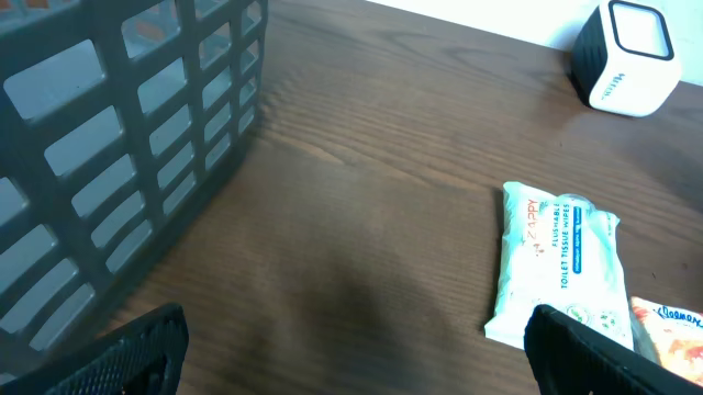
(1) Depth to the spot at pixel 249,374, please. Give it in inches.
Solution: 7.4 inches.
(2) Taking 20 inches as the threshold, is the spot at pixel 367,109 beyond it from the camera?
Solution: No.
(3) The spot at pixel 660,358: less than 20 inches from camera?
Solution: Yes.
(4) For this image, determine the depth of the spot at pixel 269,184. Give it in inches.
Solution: 10.7 inches.
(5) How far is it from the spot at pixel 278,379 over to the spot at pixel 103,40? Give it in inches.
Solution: 6.7 inches.
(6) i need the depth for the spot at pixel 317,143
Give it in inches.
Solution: 12.2 inches.
